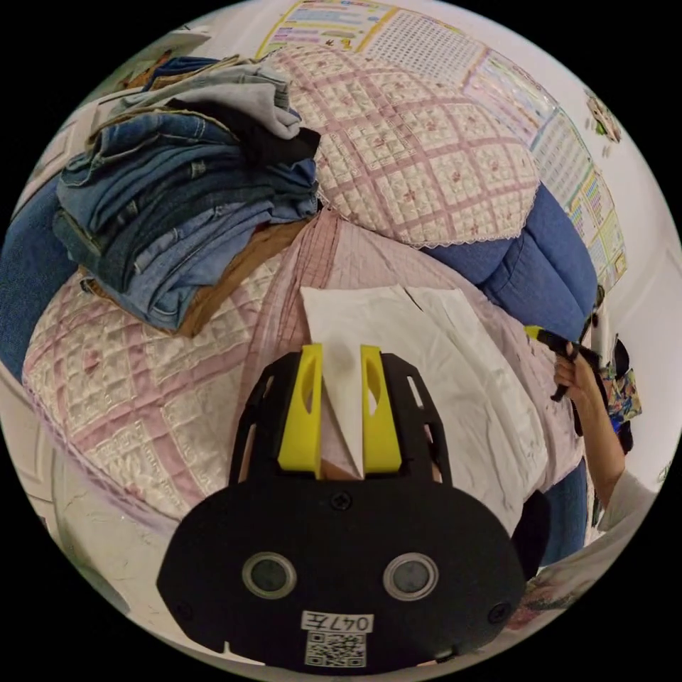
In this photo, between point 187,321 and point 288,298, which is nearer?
point 187,321

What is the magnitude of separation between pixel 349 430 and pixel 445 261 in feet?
2.848

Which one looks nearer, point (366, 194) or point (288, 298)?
point (288, 298)

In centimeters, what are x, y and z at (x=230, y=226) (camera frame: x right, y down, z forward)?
(-24.5, -26.0, 34.0)

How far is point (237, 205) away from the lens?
30.8cm

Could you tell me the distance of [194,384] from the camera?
260 mm

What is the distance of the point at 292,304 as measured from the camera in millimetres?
400

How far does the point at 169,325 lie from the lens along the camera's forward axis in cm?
26.1

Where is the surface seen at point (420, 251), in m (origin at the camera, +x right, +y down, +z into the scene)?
(0.330, -0.421, 0.776)

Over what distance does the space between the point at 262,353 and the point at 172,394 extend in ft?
0.550

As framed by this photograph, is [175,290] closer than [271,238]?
Yes

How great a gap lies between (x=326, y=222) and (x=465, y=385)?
67.9cm

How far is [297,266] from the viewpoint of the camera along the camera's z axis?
1.534ft

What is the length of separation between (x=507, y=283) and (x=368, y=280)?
905mm

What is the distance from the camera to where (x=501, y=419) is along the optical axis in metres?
0.457

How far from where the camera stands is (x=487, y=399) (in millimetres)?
479

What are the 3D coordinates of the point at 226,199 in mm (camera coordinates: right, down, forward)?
(-220, -278, 273)

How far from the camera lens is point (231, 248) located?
1.185ft

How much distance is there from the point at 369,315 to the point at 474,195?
2.409 ft

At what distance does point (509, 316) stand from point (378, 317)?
1044mm

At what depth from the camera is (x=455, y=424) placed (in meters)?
0.394

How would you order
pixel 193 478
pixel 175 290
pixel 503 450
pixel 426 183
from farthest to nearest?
pixel 426 183
pixel 503 450
pixel 175 290
pixel 193 478

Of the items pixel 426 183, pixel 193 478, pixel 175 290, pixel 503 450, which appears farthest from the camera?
pixel 426 183
